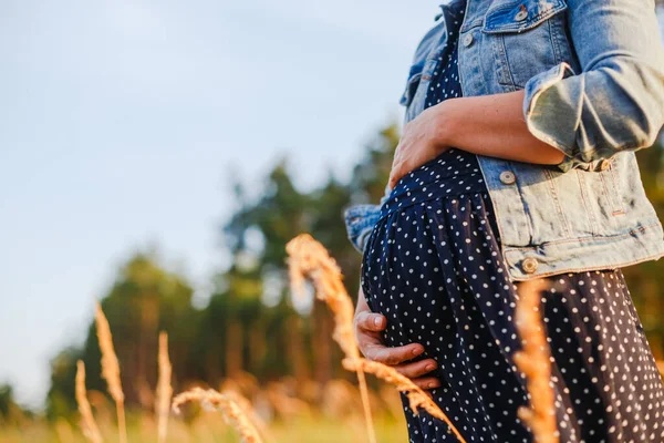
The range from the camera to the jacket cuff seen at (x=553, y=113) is 104.4 centimetres.
